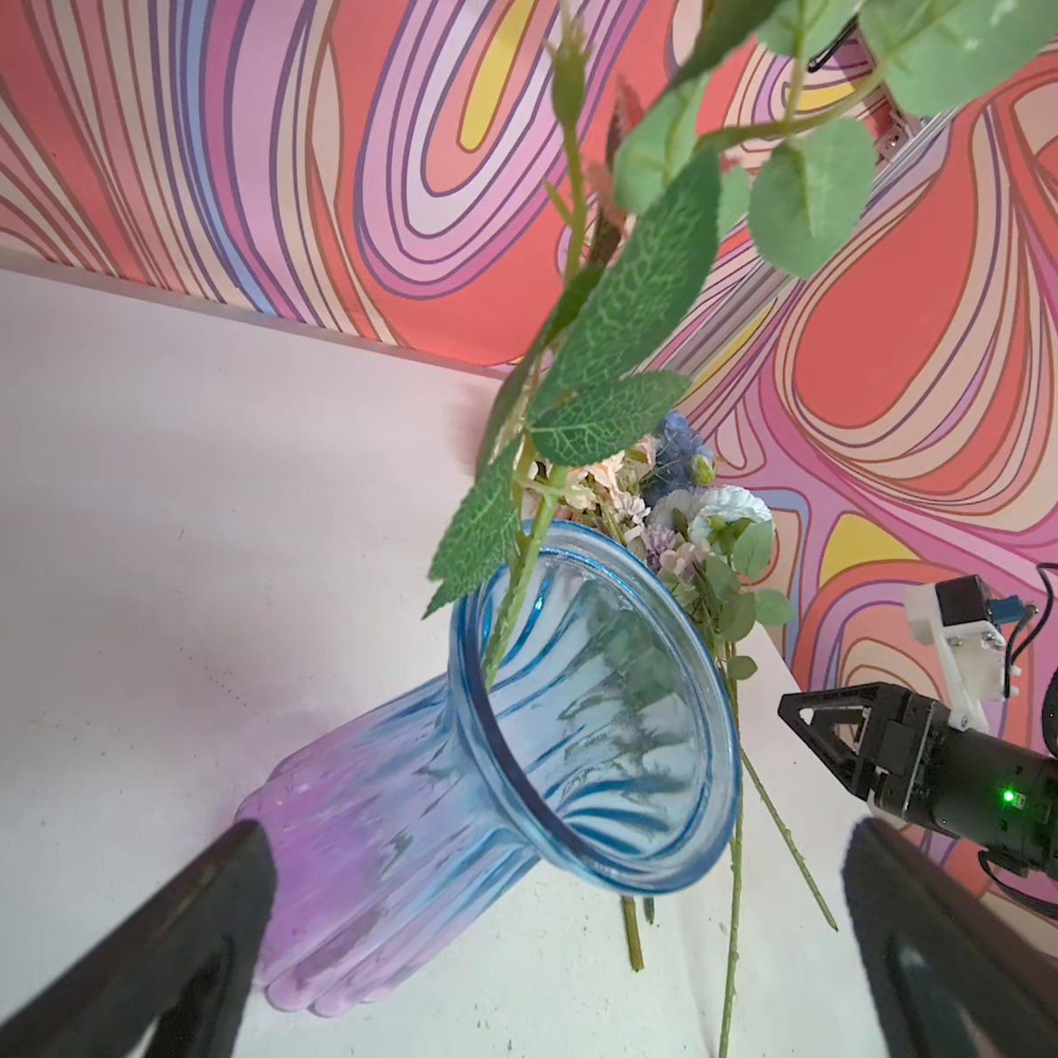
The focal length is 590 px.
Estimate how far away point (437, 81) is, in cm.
43.8
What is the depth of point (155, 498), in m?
0.34
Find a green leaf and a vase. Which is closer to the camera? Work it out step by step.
Green leaf: at (943, 46), depth ~ 11.8 cm
Vase: at (620, 743), depth ~ 19.2 cm
Depths: 11.8 < 19.2
Closer: green leaf
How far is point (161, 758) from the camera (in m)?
0.28
